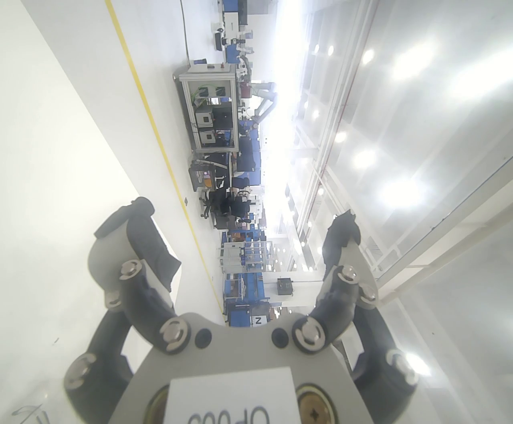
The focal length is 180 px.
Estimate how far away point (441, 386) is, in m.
3.588
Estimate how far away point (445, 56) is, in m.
3.219
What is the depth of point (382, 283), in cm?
497.6
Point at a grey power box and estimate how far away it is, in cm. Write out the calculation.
Location: (203, 114)
Edge pixels: (203, 106), (204, 127)
Size in the image = √((204 - 203)² + (127 - 106)²) = 21 px
Real size ≈ 37.2 cm
Depth = focal length · real size / size in the image = 180 · 37.2 / 21 = 318.9 cm
